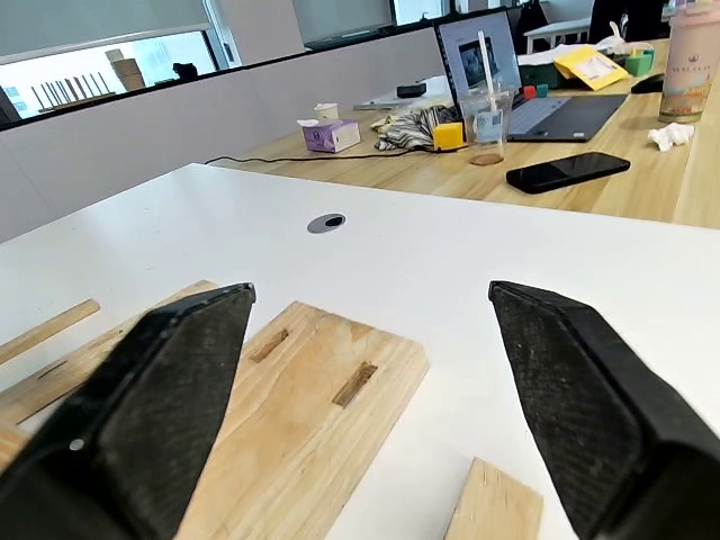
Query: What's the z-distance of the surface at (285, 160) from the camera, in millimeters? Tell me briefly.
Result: From the viewpoint of this photo, the surface at (285, 160) is 935 millimeters away.
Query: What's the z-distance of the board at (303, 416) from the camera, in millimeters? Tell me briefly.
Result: From the viewpoint of this photo, the board at (303, 416) is 208 millimeters away.
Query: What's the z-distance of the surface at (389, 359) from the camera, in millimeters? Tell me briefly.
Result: From the viewpoint of this photo, the surface at (389, 359) is 239 millimeters away.
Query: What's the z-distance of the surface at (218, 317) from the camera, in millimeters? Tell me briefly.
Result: From the viewpoint of this photo, the surface at (218, 317) is 79 millimeters away.
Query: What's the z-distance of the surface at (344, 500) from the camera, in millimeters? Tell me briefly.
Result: From the viewpoint of this photo, the surface at (344, 500) is 190 millimeters away.
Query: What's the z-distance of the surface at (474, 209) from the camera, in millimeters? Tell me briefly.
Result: From the viewpoint of this photo, the surface at (474, 209) is 456 millimeters away.
